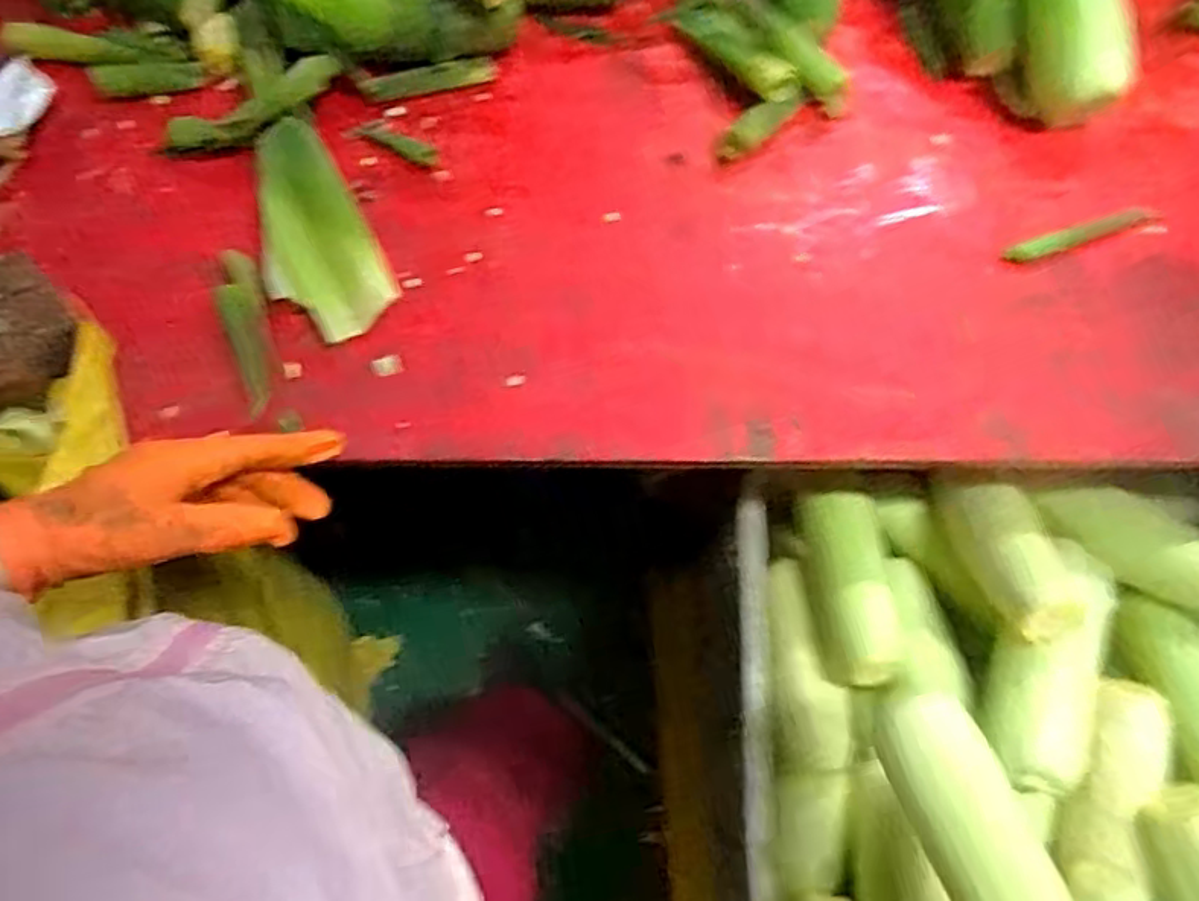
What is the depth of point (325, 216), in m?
0.66
